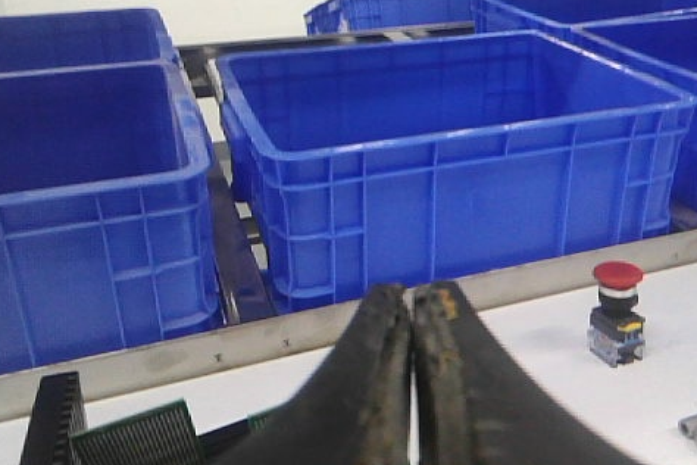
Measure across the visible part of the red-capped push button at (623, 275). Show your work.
Physical size ~ 3.8 cm
Edge pixels: (594, 275), (643, 275)
Size in pixels = 643 - 594 = 49 px
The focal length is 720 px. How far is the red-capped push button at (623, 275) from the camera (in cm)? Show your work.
Distance from the camera = focal length * physical size / size in pixels = 720 * 3.8 / 49 = 55.8 cm
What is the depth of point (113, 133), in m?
0.80
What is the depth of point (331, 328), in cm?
63.3
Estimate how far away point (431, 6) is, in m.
1.95
